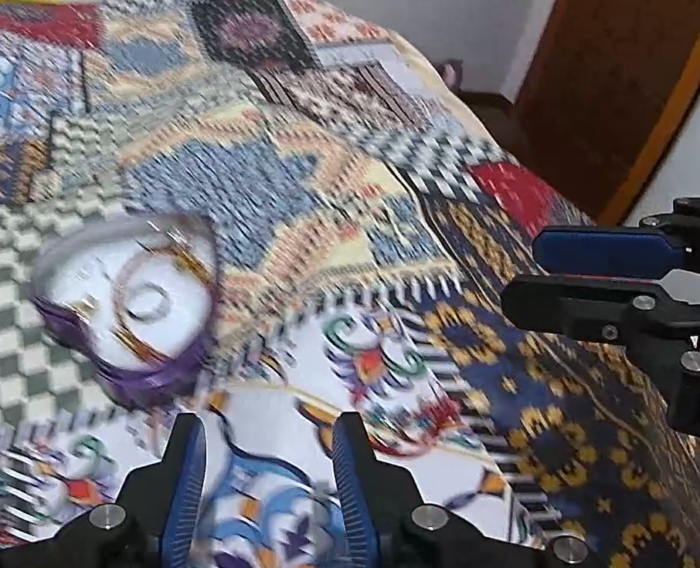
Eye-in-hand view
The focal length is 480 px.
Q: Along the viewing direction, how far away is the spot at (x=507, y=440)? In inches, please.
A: 7.4 inches.
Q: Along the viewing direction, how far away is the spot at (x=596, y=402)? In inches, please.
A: 8.1 inches.
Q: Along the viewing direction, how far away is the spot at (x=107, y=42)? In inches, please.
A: 20.8 inches.
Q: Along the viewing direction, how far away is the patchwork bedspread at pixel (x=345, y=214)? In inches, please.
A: 10.9 inches.
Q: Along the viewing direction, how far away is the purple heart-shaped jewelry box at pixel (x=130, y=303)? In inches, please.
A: 8.3 inches.
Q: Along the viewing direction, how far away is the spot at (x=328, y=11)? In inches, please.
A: 26.4 inches.
